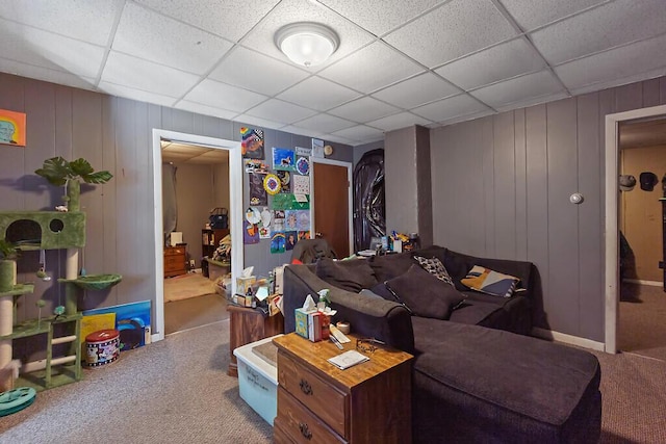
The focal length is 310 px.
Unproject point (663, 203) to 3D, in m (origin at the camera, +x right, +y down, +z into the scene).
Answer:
(5.18, -0.29, 4.80)

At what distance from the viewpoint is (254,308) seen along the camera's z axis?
2.41 metres

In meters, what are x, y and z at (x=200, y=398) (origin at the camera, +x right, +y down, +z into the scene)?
(-0.91, 1.21, 2.10)

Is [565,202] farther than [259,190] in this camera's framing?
No

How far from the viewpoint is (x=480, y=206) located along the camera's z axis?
140 inches

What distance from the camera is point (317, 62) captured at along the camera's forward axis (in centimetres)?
206

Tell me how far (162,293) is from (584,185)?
4.23m

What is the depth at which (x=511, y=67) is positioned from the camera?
232 cm

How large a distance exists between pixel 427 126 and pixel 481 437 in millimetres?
3364

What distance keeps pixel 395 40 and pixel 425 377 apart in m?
1.99

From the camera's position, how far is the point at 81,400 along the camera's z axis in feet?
6.84

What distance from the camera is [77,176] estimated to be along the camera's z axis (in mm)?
2582

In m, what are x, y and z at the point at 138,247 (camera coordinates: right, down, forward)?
(-1.89, 0.25, 2.99)

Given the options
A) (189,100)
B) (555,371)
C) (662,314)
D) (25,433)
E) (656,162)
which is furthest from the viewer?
(656,162)

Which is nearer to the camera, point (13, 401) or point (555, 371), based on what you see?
point (555, 371)

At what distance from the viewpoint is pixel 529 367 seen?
59.2 inches

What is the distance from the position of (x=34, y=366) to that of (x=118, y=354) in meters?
0.54

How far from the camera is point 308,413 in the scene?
56.1 inches

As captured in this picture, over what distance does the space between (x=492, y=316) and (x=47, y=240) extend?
3509mm

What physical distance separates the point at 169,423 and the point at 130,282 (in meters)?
1.58

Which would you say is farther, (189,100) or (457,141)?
(457,141)

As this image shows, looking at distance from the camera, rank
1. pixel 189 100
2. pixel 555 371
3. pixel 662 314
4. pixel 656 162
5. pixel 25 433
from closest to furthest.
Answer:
pixel 555 371 < pixel 25 433 < pixel 189 100 < pixel 662 314 < pixel 656 162

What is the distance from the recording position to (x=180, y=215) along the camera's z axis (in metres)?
6.59
